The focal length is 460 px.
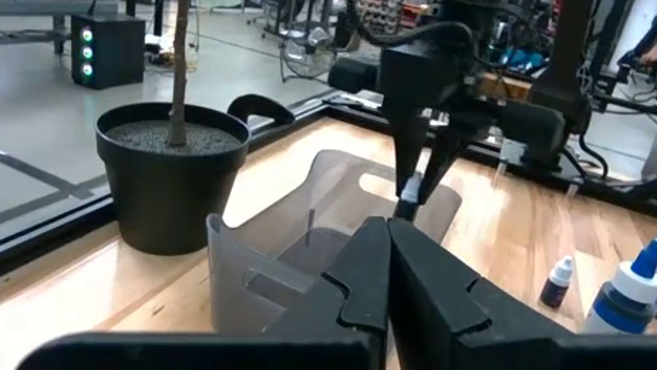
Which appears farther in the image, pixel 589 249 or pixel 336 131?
pixel 336 131

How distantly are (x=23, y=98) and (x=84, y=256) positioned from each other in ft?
9.420

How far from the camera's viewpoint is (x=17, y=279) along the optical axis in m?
0.335

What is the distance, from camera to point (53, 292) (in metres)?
0.332

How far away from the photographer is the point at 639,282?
0.960 feet

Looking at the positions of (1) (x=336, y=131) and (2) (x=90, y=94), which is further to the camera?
(2) (x=90, y=94)

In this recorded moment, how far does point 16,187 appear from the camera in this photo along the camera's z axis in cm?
188.9

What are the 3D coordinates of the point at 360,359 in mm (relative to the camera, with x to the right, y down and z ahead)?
(2, 13, 35)

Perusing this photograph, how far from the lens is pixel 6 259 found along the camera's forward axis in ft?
1.113

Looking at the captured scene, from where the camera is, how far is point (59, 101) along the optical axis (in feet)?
9.059

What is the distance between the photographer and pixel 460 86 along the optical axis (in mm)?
326

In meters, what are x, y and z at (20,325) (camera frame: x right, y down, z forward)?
(-0.194, 0.088, 0.302)

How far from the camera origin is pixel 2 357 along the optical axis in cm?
27.9

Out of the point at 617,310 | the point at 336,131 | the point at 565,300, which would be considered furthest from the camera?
the point at 336,131

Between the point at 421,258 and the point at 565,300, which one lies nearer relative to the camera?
the point at 421,258

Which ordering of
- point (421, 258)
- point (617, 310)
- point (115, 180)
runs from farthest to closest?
point (115, 180), point (617, 310), point (421, 258)

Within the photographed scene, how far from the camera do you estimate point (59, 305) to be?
1.057 feet

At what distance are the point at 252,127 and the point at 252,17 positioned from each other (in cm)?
441.6

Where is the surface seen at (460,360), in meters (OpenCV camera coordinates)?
(0.017, 0.022, 0.058)

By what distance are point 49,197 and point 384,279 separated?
2109mm

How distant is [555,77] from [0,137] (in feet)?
8.106

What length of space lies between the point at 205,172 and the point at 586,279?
0.392m

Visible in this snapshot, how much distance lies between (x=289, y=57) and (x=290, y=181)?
12.119ft
